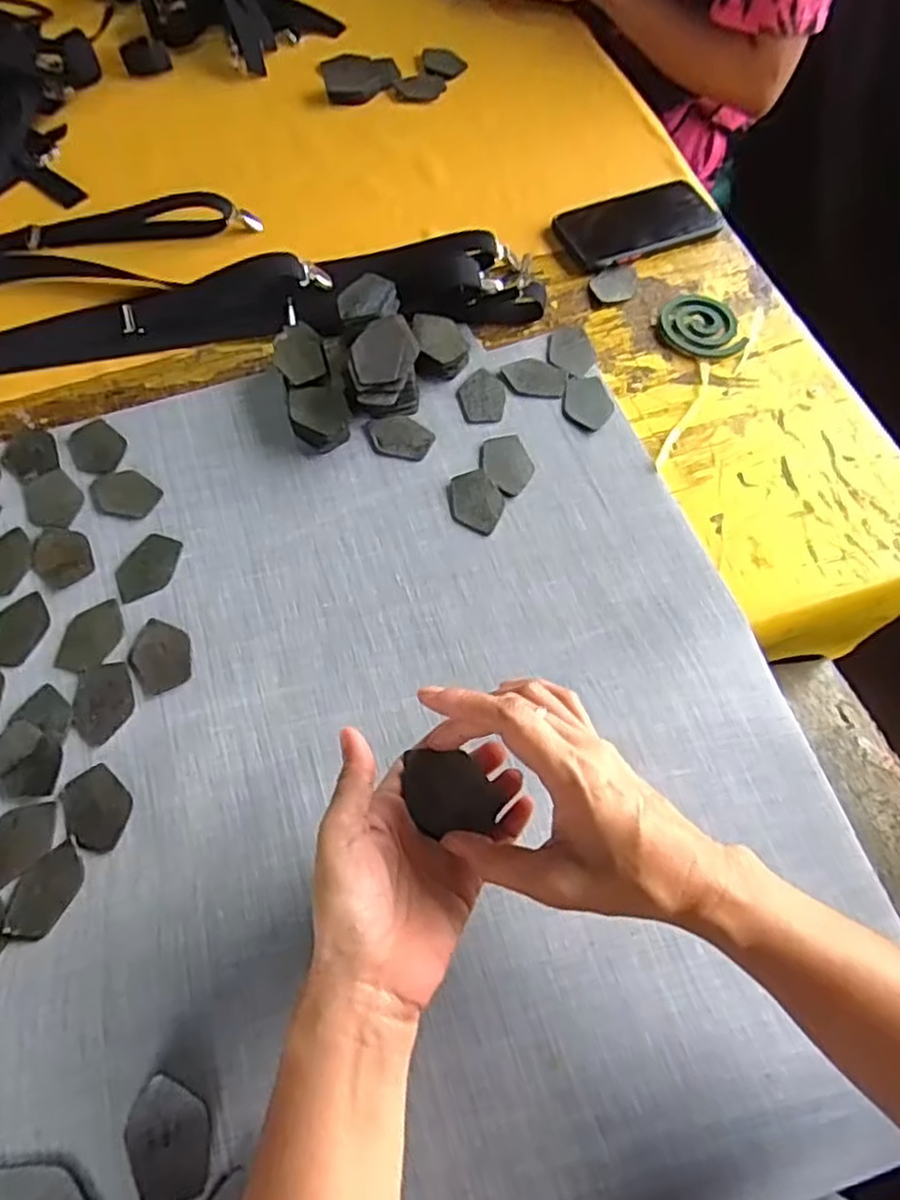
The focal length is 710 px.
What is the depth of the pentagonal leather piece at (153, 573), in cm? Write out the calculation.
Endpoints: (180, 541), (121, 602)
True size ≈ 6.1 cm
Size in the image = √((180 - 121)² + (602 - 541)²) = 85 px
Distance from the camera = focal length · true size / size in the image = 710 · 6.1 / 85 = 51.0 cm
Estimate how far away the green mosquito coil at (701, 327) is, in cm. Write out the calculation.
Endpoints: (657, 337), (747, 337)
True size ≈ 7.9 cm
Size in the image = 747 - 657 = 90 px
Distance from the camera = focal length · true size / size in the image = 710 · 7.9 / 90 = 62.3 cm
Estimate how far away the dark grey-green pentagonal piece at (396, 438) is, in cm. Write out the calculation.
Endpoints: (365, 428), (434, 443)
True size ≈ 5.6 cm
Size in the image = √((434 - 365)² + (443 - 428)²) = 71 px
Distance from the camera = focal length · true size / size in the image = 710 · 5.6 / 71 = 56.0 cm
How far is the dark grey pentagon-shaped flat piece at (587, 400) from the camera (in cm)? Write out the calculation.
Endpoints: (587, 375), (588, 432)
True size ≈ 4.6 cm
Size in the image = √((588 - 587)² + (432 - 375)²) = 57 px
Distance from the camera = focal length · true size / size in the image = 710 · 4.6 / 57 = 57.3 cm
